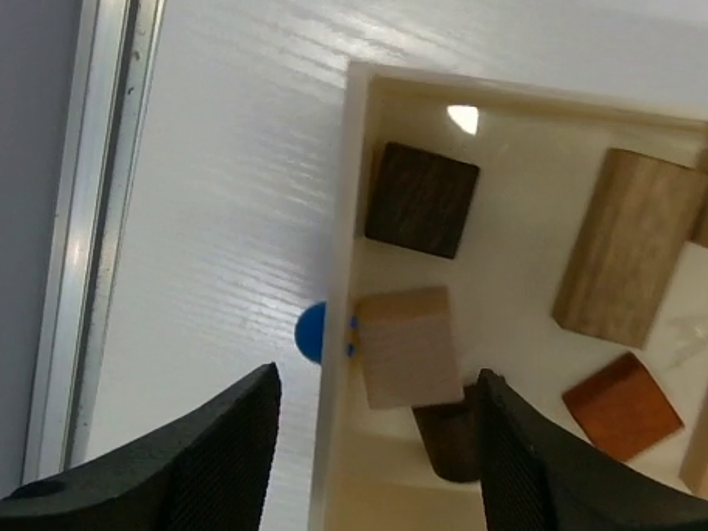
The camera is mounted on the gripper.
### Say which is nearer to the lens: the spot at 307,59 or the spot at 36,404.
The spot at 307,59

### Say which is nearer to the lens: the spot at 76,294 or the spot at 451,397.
The spot at 451,397

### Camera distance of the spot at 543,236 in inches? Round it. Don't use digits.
Eight inches

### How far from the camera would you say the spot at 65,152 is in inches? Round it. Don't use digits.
Nine inches

